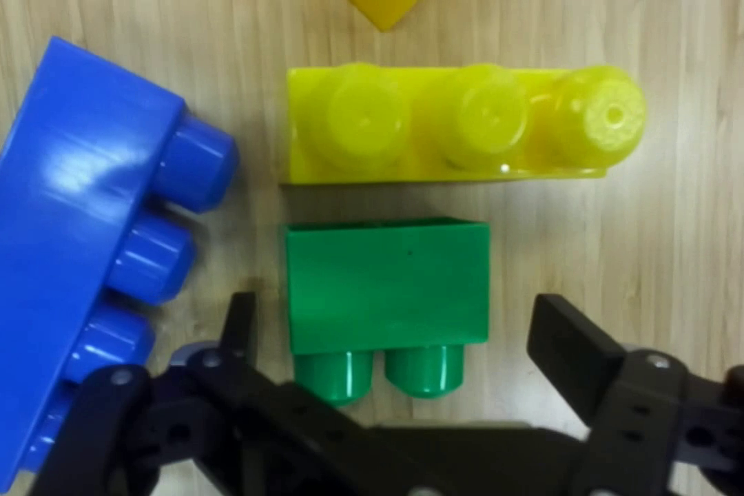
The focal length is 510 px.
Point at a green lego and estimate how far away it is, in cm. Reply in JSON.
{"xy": [387, 277], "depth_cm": 14.7}
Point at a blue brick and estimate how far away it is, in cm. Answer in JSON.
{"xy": [108, 145], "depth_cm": 13.8}
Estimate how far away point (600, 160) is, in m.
0.128
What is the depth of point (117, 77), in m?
0.136
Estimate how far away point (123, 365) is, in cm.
10.9
